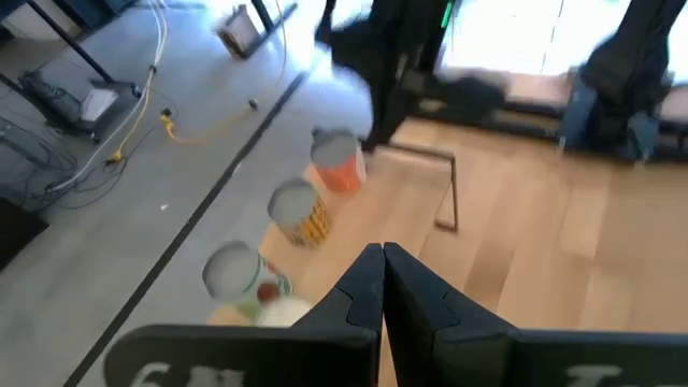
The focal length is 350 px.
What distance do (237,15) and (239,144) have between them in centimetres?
121.7

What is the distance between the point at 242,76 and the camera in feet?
8.530

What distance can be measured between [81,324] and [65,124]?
65.80 inches

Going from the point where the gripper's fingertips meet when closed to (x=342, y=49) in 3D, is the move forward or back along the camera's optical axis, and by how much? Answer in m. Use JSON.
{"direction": "forward", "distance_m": 0.152}

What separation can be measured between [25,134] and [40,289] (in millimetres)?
1222

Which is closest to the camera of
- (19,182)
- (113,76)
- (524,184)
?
(524,184)

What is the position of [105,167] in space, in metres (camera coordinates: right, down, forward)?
(-1.697, -0.212, 2.430)

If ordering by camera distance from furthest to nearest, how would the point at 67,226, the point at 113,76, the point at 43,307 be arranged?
1. the point at 113,76
2. the point at 67,226
3. the point at 43,307

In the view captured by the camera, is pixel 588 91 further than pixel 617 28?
Yes

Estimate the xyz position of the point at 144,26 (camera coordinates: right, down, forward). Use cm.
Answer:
(-211.9, -179.0, 361.0)

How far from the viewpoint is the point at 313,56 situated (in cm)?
247.2

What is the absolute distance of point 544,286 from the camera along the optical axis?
18.29 inches

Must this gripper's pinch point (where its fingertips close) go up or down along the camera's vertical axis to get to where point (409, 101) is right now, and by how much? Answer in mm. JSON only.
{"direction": "up", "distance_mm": 104}

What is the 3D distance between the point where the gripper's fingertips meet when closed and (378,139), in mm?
270

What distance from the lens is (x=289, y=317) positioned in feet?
0.920

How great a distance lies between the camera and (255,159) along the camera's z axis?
2.058 m

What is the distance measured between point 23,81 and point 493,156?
3.120 m

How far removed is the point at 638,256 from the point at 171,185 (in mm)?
2233

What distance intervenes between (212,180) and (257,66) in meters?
1.068

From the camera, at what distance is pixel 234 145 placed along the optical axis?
2179mm

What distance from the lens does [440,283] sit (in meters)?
0.077

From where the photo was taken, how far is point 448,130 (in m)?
0.661

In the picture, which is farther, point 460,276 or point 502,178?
point 502,178

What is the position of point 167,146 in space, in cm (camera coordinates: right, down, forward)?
(-122.7, -34.5, 236.6)

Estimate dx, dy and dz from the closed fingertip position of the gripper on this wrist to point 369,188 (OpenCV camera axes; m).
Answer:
(0.019, -0.030, 0.342)

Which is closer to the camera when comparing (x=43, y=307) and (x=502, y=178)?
(x=502, y=178)

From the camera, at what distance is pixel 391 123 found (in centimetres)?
34.3
